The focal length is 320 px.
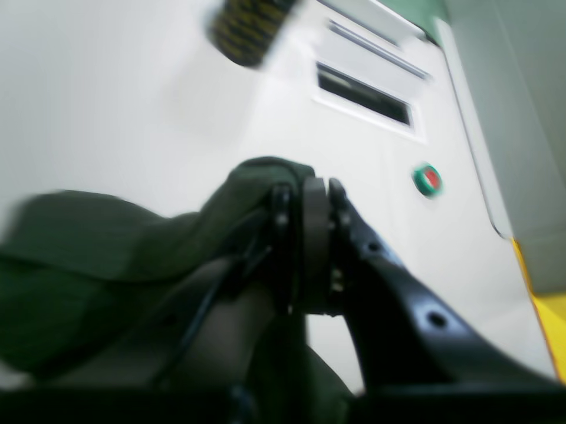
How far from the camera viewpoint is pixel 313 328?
0.329 meters

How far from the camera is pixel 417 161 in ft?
1.729

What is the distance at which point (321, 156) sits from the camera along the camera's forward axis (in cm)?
42.1

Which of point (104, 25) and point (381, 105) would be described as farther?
point (381, 105)

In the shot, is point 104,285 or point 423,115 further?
point 423,115

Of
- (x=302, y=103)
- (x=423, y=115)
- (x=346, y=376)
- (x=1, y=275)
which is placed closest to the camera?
(x=1, y=275)

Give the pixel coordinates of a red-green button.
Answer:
[426, 179]

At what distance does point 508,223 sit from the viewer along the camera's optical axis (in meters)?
0.586

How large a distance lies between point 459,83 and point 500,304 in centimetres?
49.0

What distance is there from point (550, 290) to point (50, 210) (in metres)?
0.716

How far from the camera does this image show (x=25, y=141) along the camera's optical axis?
0.898 feet

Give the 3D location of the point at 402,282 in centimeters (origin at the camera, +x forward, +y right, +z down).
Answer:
(7.1, 2.7, 1.6)

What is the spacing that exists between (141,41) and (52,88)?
0.107 metres

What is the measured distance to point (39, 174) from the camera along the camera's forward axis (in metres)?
0.269

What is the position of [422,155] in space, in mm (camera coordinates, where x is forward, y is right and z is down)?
(540, 243, -98)

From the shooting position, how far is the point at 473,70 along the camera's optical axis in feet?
2.320

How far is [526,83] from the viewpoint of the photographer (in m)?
0.598

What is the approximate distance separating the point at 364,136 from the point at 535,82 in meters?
0.403
